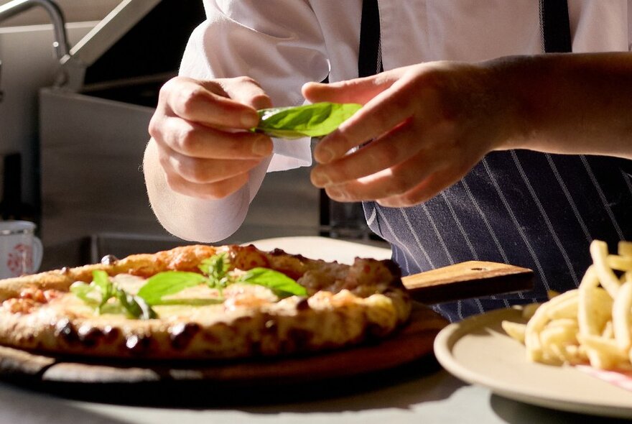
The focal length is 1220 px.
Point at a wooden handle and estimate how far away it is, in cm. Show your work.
Position in the image: (467, 281)
Endpoints: (406, 287), (532, 275)
Size in the image = sqrt((532 - 406)^2 + (287 - 275)^2) = 127 px
True size: about 10.1 cm
Depth = focal length * true size / size in the image = 1220 * 10.1 / 127 = 97.0 cm
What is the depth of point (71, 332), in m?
0.793
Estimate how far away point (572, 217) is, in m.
1.191
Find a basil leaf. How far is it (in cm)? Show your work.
Position in the image: (304, 119)
Endpoints: (251, 129), (361, 106)
Size in the image = sqrt((361 - 251)^2 + (129 - 106)^2) = 112 px
True size: about 7.6 cm
Depth = focal length * true size / size in the image = 1220 * 7.6 / 112 = 82.8 cm
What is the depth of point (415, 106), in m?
0.805
